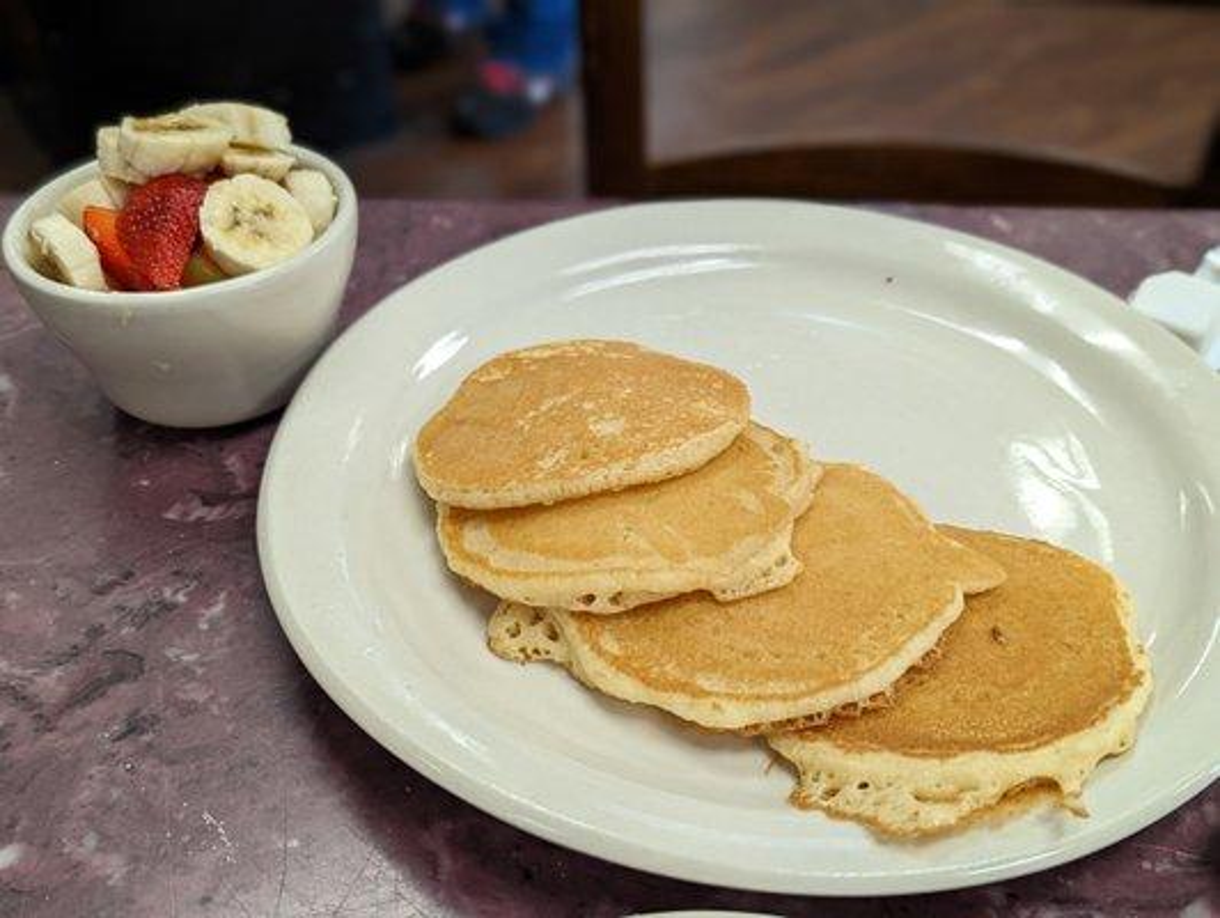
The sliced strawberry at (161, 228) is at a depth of 45.5 cm.
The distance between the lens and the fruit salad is 45.8 cm.
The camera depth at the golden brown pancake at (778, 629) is 40.0 cm.
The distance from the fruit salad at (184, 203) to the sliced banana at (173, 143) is 1.7 cm.
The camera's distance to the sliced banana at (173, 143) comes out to 46.3 cm.
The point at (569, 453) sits 42.7 cm from the camera.
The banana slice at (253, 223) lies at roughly 46.3 cm from the camera.
